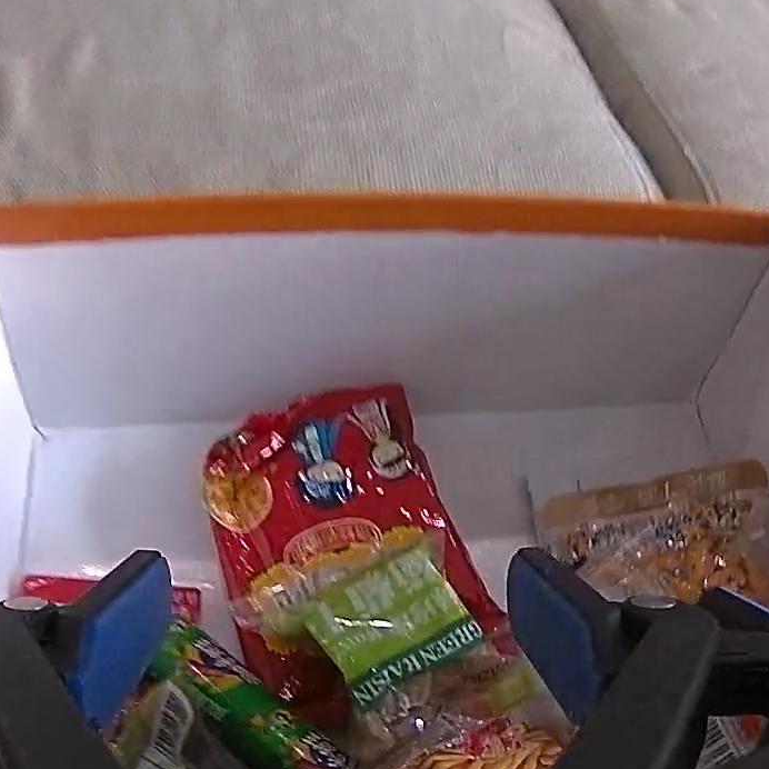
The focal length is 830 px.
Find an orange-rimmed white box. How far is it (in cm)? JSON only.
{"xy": [571, 346], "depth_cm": 31.8}
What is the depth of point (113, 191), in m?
0.438
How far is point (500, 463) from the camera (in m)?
0.329
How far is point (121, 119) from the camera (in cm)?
46.8
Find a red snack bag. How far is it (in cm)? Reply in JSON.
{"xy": [307, 487], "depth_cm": 28.3}
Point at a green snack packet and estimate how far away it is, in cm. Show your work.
Pixel: (387, 622)
Edges: (330, 658), (451, 588)
Size in the image = √((451 - 330)² + (658 - 588)²) = 140 px
True size ≈ 3.9 cm
Distance = focal length · true size / size in the image = 830 · 3.9 / 140 = 23.1 cm
